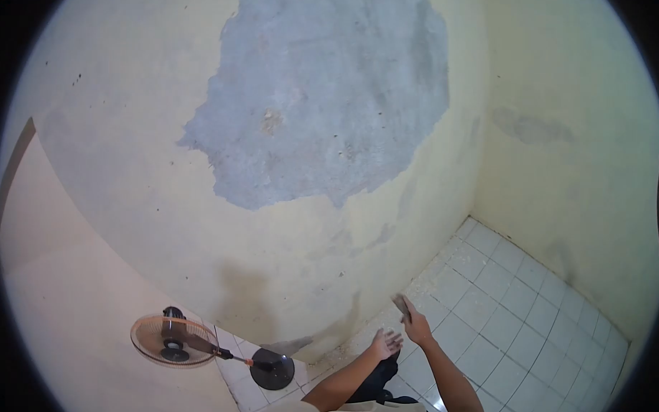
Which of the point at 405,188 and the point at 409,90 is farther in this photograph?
the point at 405,188

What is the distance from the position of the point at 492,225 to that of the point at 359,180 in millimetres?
1649

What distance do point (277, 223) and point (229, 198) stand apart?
159 mm

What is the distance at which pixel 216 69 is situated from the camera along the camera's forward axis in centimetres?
33.2

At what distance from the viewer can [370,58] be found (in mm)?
526

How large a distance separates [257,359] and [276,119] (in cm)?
169.4

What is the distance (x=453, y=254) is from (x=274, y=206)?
1.651 meters

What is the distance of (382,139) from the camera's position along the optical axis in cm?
68.9

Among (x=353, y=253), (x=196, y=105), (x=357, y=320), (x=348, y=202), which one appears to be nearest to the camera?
(x=196, y=105)

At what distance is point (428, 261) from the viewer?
162.1 cm

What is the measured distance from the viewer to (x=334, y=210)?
70.5 centimetres

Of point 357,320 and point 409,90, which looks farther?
point 357,320

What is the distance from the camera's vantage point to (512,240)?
140.9 centimetres

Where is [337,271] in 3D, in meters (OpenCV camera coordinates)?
(0.032, 0.267, 0.884)

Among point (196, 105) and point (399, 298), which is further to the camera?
point (399, 298)

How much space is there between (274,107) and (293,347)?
3.505ft

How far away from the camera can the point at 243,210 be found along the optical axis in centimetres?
51.1

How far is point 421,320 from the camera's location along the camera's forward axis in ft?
1.838

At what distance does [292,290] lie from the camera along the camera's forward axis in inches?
29.88

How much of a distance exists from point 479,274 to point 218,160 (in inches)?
72.87

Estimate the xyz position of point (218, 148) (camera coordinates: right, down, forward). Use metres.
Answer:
(-0.232, -0.121, 0.412)

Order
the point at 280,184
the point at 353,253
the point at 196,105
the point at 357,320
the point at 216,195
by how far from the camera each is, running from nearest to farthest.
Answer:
the point at 196,105, the point at 216,195, the point at 280,184, the point at 353,253, the point at 357,320

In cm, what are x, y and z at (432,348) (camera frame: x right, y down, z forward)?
(27.7, 38.9, 46.4)
